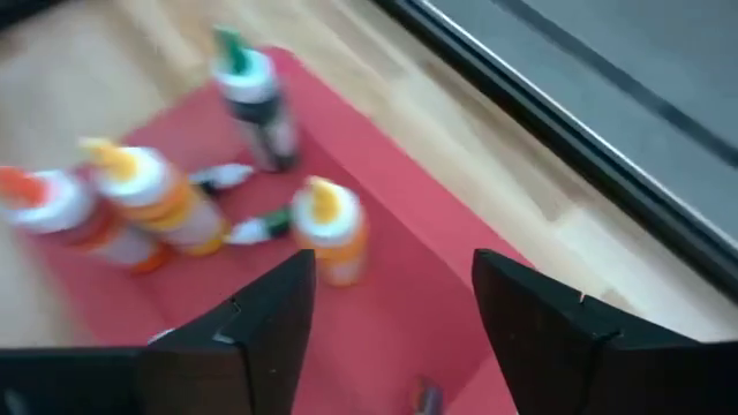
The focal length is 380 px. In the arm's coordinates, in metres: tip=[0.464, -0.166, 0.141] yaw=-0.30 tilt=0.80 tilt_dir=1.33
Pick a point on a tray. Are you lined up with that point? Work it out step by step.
Tray: at (392, 271)
Spot straight below the gripper: (396, 331)
Error right in the image ≈ -0.002 m
Error up in the image ≈ 0.040 m
Image right, in the arm's axes = (cos(yaw), sin(yaw)) = (cos(-0.30), sin(-0.30)) = (0.955, -0.296)
Image up, in the arm's axes = (-sin(yaw), cos(yaw)) = (0.296, 0.955)
Move = error right * image right + error up * image up = -0.002 * (0.955, -0.296) + 0.040 * (0.296, 0.955) = (0.010, 0.039) m
New position = tip + move = (0.464, -0.166) + (0.010, 0.039) = (0.474, -0.127) m
Length of the move = sqrt(0.010^2 + 0.039^2) = 0.040 m
Lined up (within 0.02 m)? 0.040 >= 0.02, so no
